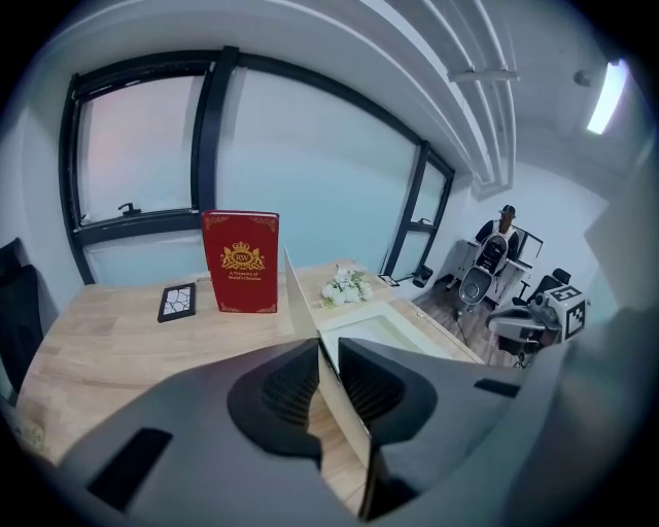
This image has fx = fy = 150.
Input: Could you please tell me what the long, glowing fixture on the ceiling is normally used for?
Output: It is normally used to light up the room.
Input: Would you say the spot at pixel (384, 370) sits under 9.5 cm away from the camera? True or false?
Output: true
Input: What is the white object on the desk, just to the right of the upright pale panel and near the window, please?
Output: A bunch of white flowers
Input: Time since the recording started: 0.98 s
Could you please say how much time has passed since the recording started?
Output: 0.98 seconds have passed since the recording started.
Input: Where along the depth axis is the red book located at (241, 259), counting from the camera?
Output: Approximately 33.6 cm.
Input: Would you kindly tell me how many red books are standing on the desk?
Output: There is one red book standing on the desk.
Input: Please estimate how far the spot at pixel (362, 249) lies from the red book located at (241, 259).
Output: I get 122.2 cm.
